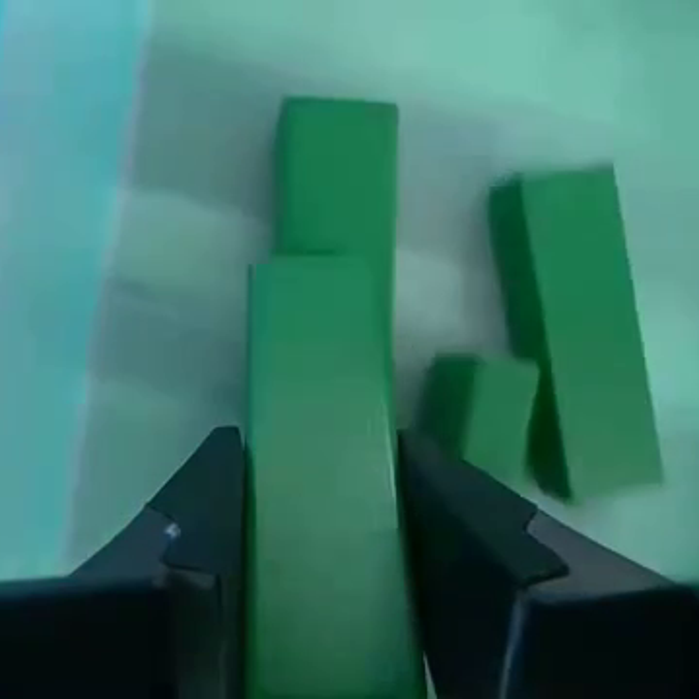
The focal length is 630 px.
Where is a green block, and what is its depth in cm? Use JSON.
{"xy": [558, 235], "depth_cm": 14.1}
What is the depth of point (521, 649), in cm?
6.1
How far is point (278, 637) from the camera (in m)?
0.076
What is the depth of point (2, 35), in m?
0.138
